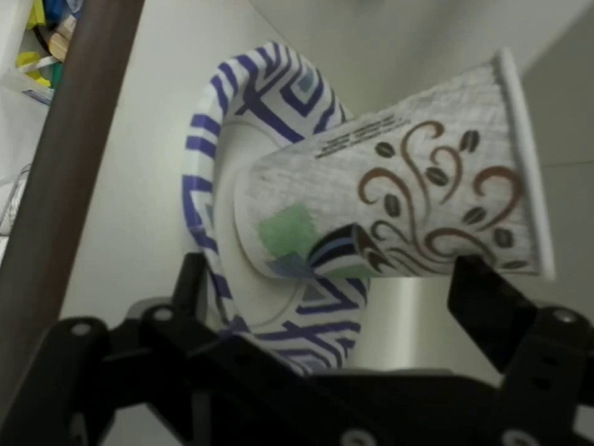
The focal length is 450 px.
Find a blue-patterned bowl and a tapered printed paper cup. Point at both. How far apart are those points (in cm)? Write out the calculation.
Blue-patterned bowl: at (268, 93), depth ≈ 21.7 cm
Tapered printed paper cup: at (406, 191), depth ≈ 15.5 cm
Difference across the image ≈ 6.7 cm
Depth difference = 21.7 − 15.5 = 6.2 cm
Distance = √(difference across the image² + depth difference²) = √(6.7² + 6.2²) = 9.1 cm
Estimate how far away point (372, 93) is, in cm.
29.2
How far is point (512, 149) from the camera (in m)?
0.132
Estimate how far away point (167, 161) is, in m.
0.187
